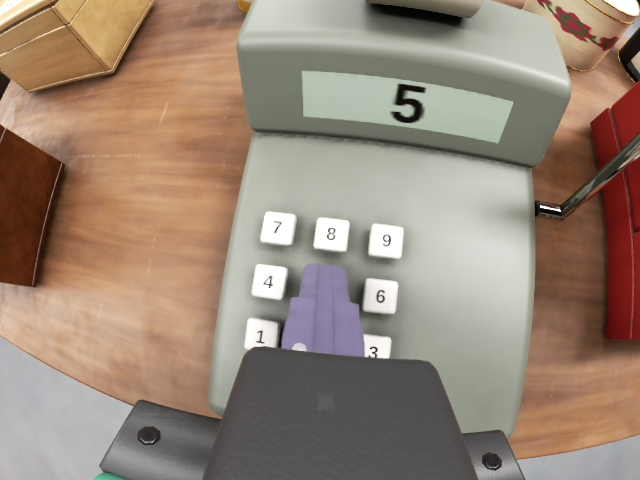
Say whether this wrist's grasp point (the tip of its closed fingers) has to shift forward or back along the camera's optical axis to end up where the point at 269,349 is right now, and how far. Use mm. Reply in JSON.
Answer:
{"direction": "back", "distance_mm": 120}

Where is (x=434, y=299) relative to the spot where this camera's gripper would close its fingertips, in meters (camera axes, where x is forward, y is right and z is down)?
(0.006, 0.062, 0.013)

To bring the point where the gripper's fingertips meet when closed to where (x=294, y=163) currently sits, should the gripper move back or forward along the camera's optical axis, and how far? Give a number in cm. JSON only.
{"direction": "forward", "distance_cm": 2.9}

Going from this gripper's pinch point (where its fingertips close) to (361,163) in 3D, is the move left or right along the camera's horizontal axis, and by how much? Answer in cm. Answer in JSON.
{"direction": "right", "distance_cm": 2.3}

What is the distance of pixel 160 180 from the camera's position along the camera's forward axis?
26.8 cm

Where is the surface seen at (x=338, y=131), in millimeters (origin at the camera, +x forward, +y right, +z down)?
(190, 11, -66)

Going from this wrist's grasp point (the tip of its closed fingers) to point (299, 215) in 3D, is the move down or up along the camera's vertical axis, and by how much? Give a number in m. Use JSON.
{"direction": "up", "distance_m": 0.034}

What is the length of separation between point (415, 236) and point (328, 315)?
0.285ft

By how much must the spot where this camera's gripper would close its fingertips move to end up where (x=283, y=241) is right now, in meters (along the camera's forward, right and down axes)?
(0.009, -0.022, -0.019)

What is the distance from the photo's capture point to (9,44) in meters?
0.210

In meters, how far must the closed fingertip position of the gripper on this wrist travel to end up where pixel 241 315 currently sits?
0.054

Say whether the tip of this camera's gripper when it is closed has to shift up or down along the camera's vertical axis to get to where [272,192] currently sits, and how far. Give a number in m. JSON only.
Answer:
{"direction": "up", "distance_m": 0.049}

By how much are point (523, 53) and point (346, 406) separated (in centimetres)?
19.6

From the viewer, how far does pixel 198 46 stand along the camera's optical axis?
11.86 inches

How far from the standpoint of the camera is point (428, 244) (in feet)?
0.592

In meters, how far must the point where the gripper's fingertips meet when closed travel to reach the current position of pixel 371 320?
0.036

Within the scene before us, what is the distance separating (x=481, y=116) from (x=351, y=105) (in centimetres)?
7.6

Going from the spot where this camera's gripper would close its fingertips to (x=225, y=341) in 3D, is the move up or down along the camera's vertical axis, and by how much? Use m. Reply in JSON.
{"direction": "down", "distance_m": 0.039}

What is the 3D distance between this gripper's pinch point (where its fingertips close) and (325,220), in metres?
0.032

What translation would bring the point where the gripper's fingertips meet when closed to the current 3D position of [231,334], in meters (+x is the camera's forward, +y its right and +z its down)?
(0.010, -0.053, 0.034)
